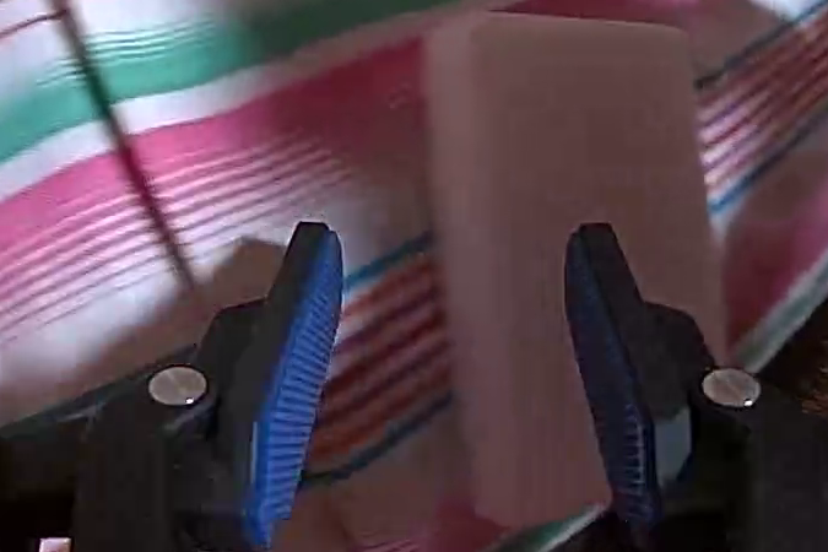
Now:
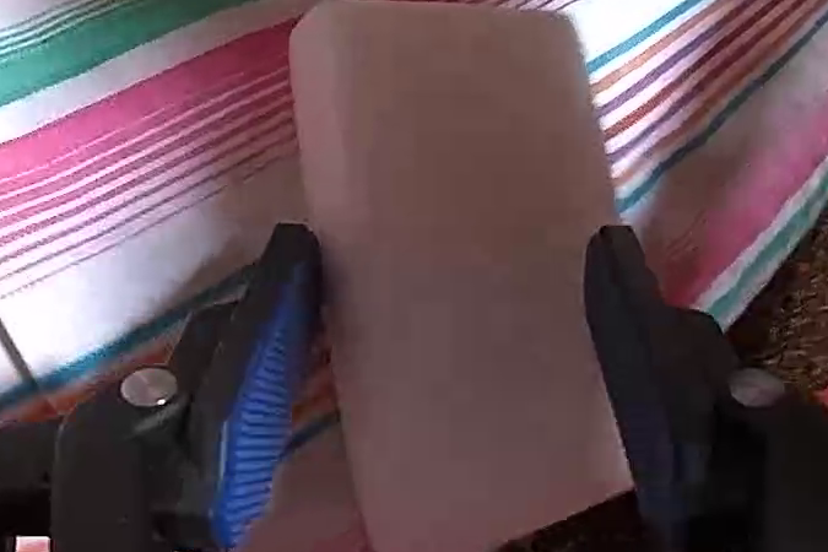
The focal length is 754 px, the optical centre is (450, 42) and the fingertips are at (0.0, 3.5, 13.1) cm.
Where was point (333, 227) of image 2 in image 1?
[454, 220]
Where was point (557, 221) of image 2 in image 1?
[655, 221]
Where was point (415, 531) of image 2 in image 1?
[516, 501]
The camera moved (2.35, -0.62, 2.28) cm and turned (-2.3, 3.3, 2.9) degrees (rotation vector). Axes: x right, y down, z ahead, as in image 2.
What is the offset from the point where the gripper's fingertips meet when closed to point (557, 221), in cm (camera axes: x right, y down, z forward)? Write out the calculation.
Same point in image 1: (655, 221)
Lens distortion: too large to triangulate
Depth by eye ≈ 14.1 cm
Right of the camera = (x − centre x) × depth ÷ focal length = (557 − 450) × 14.1 ÷ 754 = 2.0 cm
Down from the camera = (y − centre y) × depth ÷ focal length = (221 − 42) × 14.1 ÷ 754 = 3.3 cm
Offset = (right, down, depth) − fingertips = (2.0, 3.3, 14.1) − (0.0, 3.5, 13.1) = (2.0, -0.2, 1.0) cm
Is that point where the fingertips would close? maybe
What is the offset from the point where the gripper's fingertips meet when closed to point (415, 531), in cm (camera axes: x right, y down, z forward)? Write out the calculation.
Same point in image 1: (516, 501)
Lens distortion: too large to triangulate
Depth by eye ≈ 11.1 cm
Right of the camera ≈ -0.6 cm
Down from the camera ≈ 8.5 cm
Offset = (right, down, depth) − fingertips = (-0.6, 8.5, 11.1) − (0.0, 3.5, 13.1) = (-0.6, 5.0, -2.0) cm
Is that point where the fingertips would close? no
